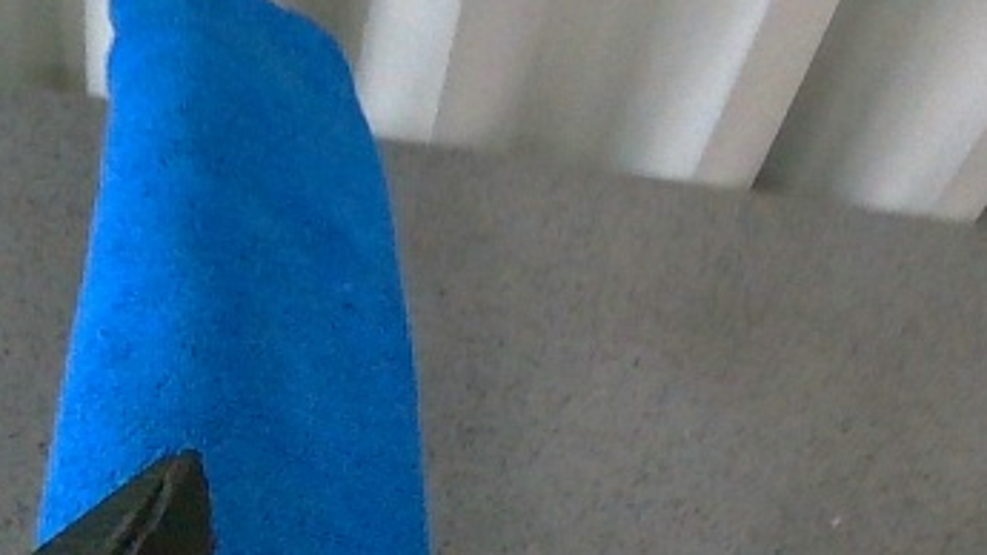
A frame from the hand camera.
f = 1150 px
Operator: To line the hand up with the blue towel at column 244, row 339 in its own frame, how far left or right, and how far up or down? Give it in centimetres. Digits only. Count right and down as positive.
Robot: (-9, 10)
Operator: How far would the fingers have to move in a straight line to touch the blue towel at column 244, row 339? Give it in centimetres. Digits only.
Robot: 22
